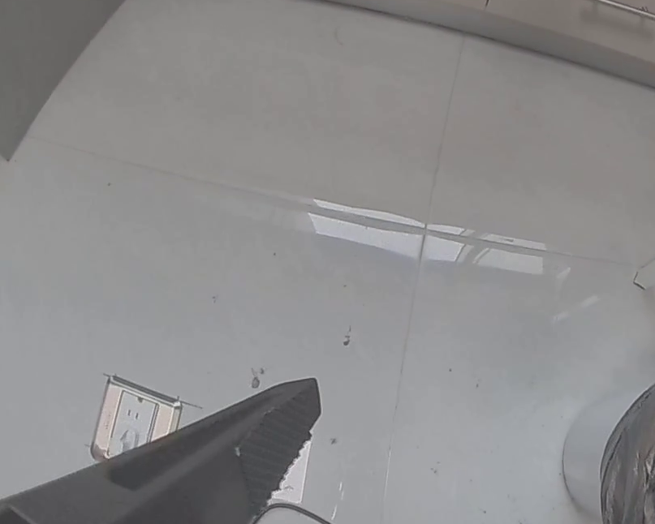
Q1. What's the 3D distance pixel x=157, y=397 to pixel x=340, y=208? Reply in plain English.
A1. As the crow flies, pixel x=157, y=397 to pixel x=340, y=208 is 374 mm.

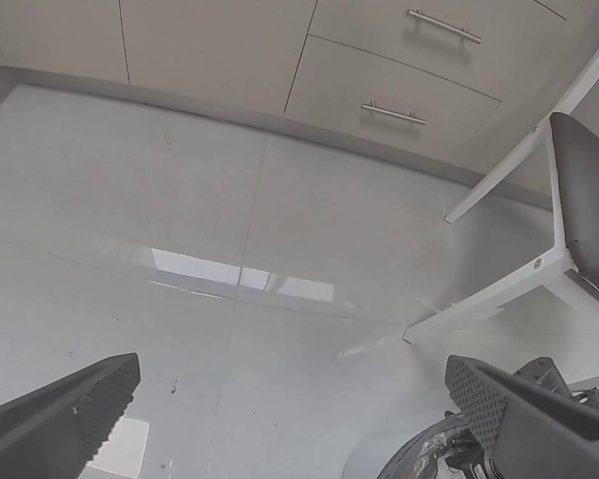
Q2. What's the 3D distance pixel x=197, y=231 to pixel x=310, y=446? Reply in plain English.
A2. As the crow flies, pixel x=197, y=231 to pixel x=310, y=446 is 468 mm.

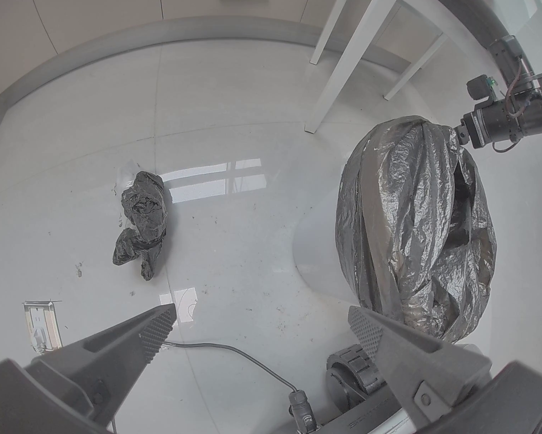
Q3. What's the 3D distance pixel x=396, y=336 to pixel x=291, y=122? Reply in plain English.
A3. As the crow flies, pixel x=396, y=336 to pixel x=291, y=122 is 477 mm.

